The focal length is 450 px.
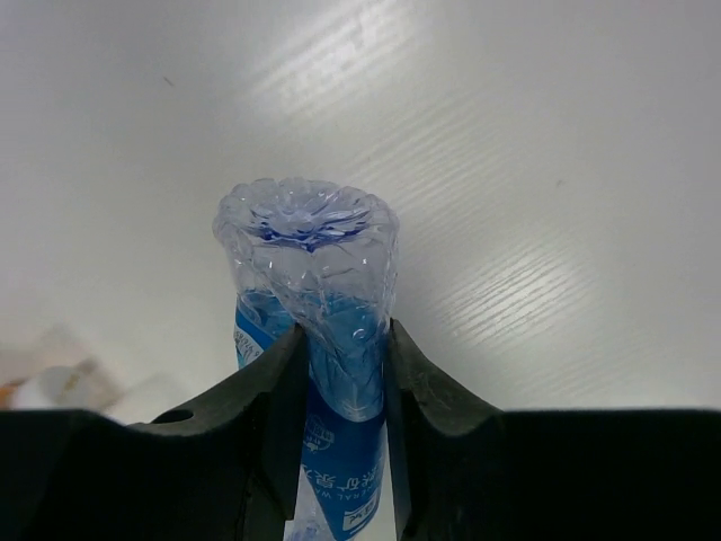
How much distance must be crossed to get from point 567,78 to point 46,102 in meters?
0.25

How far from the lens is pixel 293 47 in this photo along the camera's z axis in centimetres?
20.8

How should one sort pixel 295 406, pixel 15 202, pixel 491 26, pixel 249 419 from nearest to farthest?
pixel 249 419
pixel 295 406
pixel 491 26
pixel 15 202

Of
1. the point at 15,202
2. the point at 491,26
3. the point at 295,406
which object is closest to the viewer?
the point at 295,406

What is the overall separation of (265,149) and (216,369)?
125 millimetres

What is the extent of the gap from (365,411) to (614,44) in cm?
19.9

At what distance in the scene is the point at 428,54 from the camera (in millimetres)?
207

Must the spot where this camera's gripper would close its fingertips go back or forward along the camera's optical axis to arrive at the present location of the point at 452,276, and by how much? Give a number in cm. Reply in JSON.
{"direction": "forward", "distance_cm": 8.4}

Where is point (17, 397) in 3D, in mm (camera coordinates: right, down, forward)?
(-168, 60, 214)

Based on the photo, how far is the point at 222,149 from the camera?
221mm

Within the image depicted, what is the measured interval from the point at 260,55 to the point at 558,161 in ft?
0.50

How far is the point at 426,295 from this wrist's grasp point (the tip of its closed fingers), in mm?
96

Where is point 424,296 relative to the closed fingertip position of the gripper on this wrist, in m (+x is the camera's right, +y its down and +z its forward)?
(0.038, -0.007, 0.088)

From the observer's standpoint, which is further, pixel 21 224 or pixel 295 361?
pixel 21 224

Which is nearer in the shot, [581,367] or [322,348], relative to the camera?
[322,348]

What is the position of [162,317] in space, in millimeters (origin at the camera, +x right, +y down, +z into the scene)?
(-110, 24, 245)

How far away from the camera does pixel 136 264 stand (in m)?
0.24

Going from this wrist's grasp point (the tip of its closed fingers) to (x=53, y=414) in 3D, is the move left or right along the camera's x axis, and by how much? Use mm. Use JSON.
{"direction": "left", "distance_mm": 19}

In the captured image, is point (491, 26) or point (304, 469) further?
point (491, 26)

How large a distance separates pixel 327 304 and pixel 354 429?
0.132 feet

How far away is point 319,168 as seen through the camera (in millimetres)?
222

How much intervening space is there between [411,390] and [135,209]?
7.85 inches

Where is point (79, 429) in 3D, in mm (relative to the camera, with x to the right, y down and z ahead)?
(-22, 12, 34)

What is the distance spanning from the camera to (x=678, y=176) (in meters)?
0.22

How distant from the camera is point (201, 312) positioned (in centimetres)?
24.3

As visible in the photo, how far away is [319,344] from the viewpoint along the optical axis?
138 millimetres

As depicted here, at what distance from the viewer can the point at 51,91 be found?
0.22 m
